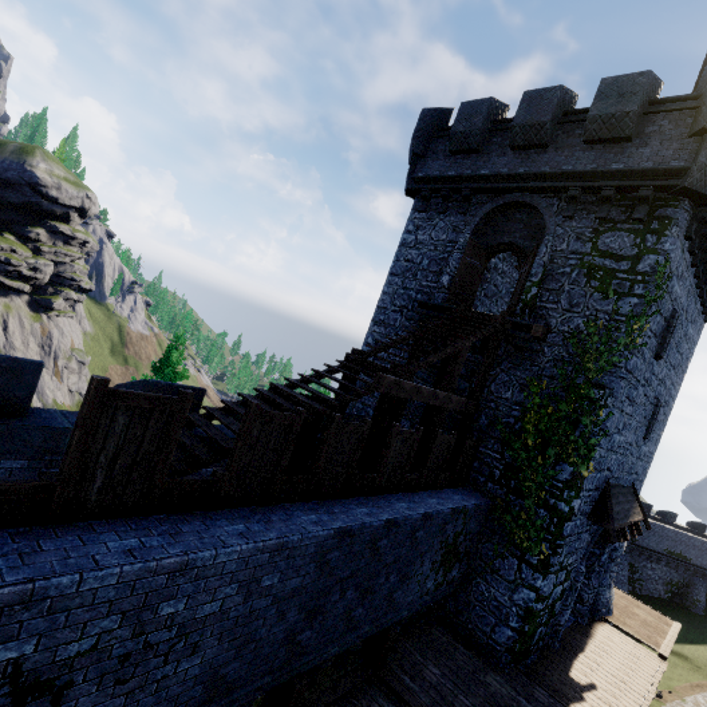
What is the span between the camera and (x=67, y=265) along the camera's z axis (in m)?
82.0

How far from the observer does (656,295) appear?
36.5 feet

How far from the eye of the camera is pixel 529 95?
46.7 ft

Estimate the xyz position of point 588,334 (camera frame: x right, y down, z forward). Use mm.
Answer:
(6862, -540, 12030)

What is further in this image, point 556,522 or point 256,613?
point 556,522

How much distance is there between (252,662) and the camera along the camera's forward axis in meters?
6.45

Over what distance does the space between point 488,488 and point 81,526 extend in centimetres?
1105

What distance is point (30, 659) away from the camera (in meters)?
4.10

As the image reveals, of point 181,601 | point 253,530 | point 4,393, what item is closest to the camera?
point 181,601

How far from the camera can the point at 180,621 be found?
5.25 m

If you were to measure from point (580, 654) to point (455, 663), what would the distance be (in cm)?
581

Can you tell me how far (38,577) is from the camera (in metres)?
4.02

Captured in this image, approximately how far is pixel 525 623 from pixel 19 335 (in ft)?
283

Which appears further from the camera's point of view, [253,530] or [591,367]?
[591,367]

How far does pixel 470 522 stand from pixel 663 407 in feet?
34.5

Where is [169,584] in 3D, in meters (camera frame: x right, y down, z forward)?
(-2.10, 2.69, 4.99)

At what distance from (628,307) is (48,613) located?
526 inches

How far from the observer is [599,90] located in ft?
41.3

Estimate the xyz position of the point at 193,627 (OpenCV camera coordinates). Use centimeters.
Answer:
(-200, 348, 543)

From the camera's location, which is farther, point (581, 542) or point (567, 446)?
point (581, 542)

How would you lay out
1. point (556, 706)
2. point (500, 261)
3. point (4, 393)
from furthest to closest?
point (500, 261), point (556, 706), point (4, 393)

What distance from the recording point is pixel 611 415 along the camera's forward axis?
11.1 metres

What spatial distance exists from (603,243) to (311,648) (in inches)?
503
